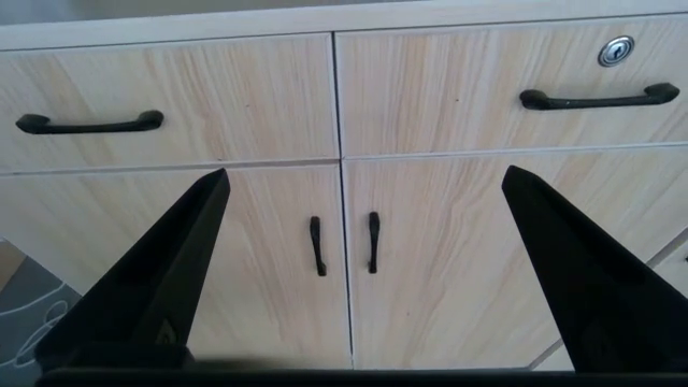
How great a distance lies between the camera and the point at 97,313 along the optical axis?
2.60 inches

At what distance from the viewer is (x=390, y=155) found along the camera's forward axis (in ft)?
1.206

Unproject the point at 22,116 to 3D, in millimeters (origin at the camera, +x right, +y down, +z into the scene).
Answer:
(-287, -69, 314)

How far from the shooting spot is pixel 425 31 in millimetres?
269

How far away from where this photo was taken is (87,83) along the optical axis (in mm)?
287

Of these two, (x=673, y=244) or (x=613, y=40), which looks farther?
(x=673, y=244)

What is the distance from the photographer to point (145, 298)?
0.070 m

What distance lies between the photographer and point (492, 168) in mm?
394

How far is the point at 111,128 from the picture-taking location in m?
0.308

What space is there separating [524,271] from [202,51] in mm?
570

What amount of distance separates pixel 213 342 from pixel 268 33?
850 millimetres

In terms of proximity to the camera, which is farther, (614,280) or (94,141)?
(94,141)

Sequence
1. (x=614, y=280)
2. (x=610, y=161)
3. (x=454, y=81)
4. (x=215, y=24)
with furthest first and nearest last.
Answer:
(x=610, y=161) > (x=454, y=81) > (x=215, y=24) > (x=614, y=280)

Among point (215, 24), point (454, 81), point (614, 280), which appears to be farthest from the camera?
point (454, 81)

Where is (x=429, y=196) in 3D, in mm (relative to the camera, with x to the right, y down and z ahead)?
(102, 3, 422)

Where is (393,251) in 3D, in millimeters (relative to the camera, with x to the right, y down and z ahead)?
(74, 83, 515)

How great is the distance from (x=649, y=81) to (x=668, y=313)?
0.347 meters

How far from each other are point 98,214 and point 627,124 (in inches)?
23.88

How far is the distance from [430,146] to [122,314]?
33.2cm

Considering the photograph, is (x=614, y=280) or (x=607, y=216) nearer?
(x=614, y=280)

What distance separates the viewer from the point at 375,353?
36.18 inches

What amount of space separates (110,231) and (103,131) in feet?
0.729

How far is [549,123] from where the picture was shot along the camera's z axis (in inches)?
13.81
